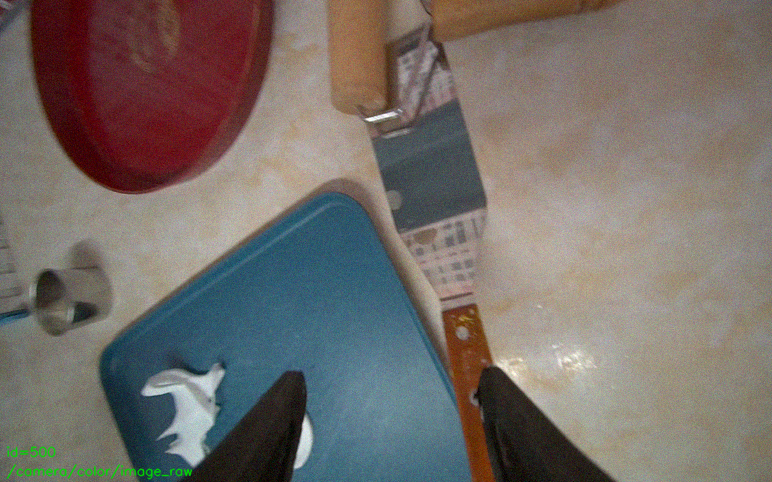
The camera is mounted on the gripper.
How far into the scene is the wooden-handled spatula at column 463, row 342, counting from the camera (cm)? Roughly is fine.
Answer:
Close to 15 cm.
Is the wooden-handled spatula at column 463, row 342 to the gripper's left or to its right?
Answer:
Right, as far as I can tell.
